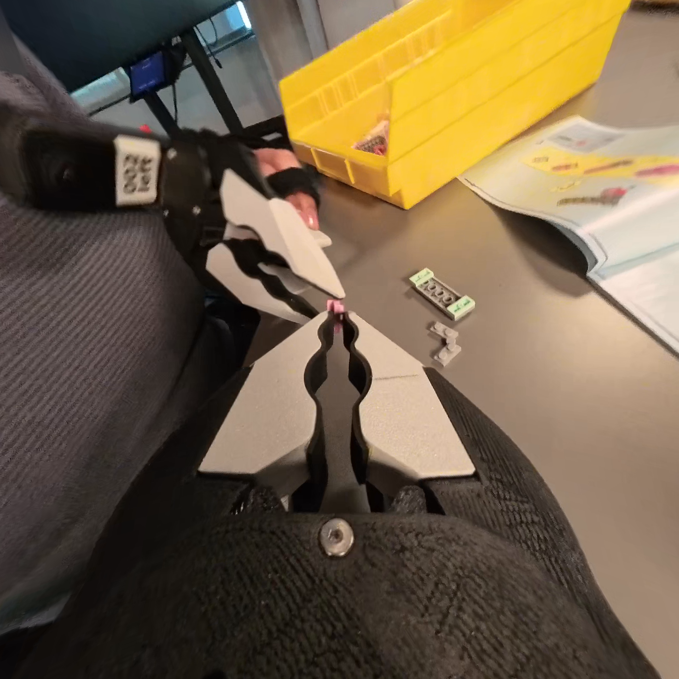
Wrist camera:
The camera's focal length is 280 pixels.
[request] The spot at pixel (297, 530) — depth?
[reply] Roughly 51 millimetres
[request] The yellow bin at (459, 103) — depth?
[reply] Roughly 231 millimetres
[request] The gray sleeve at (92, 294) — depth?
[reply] Roughly 183 millimetres
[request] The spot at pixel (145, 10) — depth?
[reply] Roughly 1176 millimetres
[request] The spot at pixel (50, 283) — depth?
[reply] Roughly 163 millimetres
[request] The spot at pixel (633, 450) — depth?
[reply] Roughly 123 millimetres
